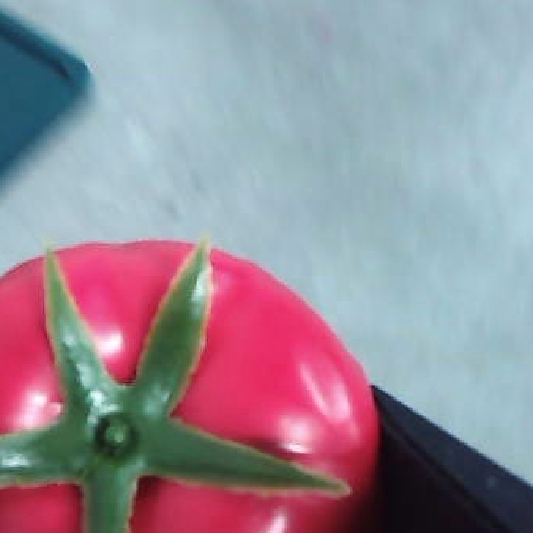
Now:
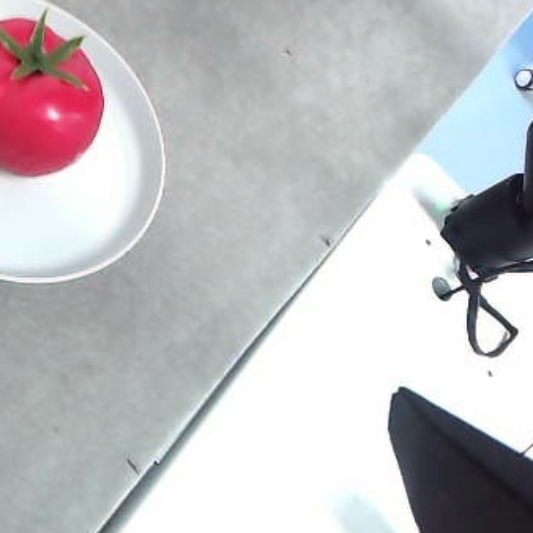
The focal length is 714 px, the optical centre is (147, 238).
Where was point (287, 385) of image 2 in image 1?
out of view
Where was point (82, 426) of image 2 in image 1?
out of view
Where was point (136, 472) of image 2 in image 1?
out of view
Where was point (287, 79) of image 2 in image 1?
[492, 217]
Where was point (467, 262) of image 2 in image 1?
out of view
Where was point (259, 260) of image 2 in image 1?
out of view
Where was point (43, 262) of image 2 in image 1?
out of view
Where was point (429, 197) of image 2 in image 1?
out of view
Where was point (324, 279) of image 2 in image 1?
out of view
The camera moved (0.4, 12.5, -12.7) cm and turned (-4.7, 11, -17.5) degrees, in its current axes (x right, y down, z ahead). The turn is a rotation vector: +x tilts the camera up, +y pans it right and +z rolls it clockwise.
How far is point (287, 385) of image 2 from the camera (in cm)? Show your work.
Match in image 1: out of view, so can't triangulate
Depth ≈ 44.6 cm
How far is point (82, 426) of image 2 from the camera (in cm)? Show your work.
Match in image 1: out of view, so can't triangulate
Depth ≈ 37.5 cm
